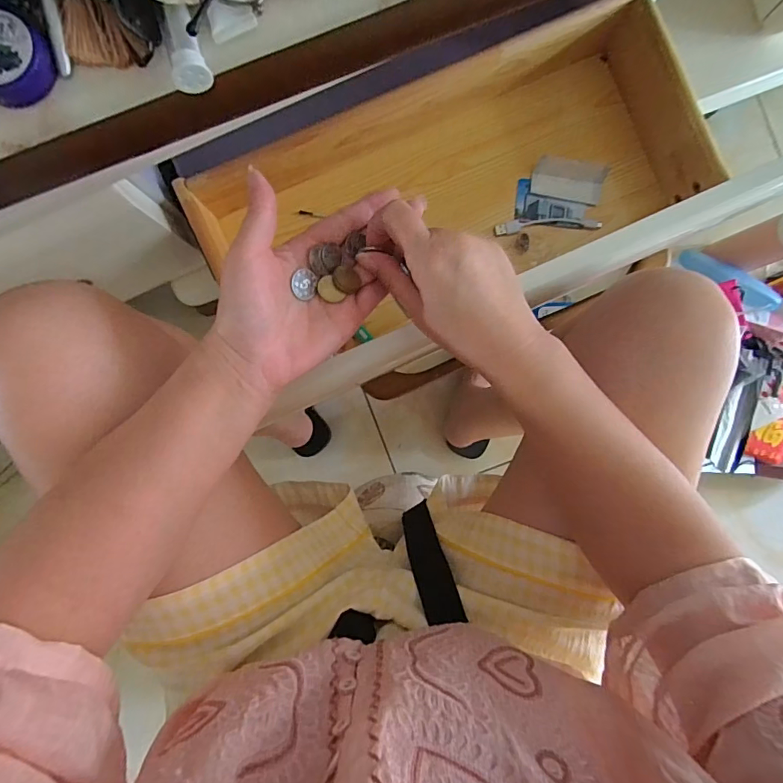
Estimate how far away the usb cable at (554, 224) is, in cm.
54.5
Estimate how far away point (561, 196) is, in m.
0.525
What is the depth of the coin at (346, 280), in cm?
31.6
